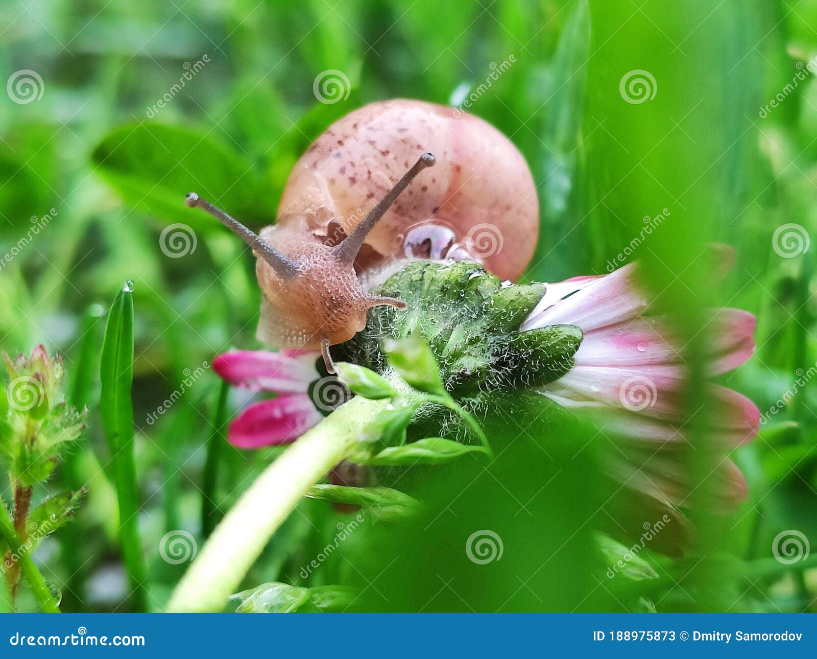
> Is the pink petal at (626,387) out past 9 centimetres from the camera?
No
> Is the snail shell at (440,194) out past 9.5 centimetres from the camera?
No
> Is the flower stem at (270,507) out past 2.2 centimetres from the camera?
Yes
> Is the blade of grass at (122,431) out past 4 centimetres from the camera?
Yes
> Is the surface at (610,408) out past 2.6 centimetres from the camera?
Yes
> Is the surface at (519,191) out past 10 centimetres from the camera?
No
> Determine whether the surface at (782,382) is located at a distance greater than 8.5 centimetres from the camera.
No
